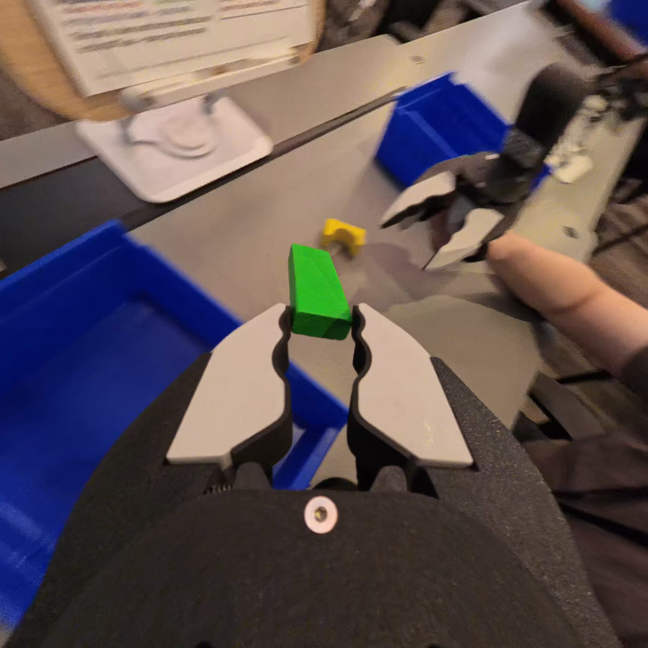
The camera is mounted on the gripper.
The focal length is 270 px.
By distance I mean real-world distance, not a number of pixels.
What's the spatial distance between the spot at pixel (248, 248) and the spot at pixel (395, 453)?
372 millimetres
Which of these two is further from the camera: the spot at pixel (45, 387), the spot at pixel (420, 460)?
The spot at pixel (45, 387)
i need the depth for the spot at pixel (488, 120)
536 millimetres
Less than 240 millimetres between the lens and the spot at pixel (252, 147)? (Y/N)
N
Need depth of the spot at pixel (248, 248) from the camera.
387 millimetres
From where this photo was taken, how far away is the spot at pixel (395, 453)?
65 millimetres
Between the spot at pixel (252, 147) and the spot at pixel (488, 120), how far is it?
465 millimetres
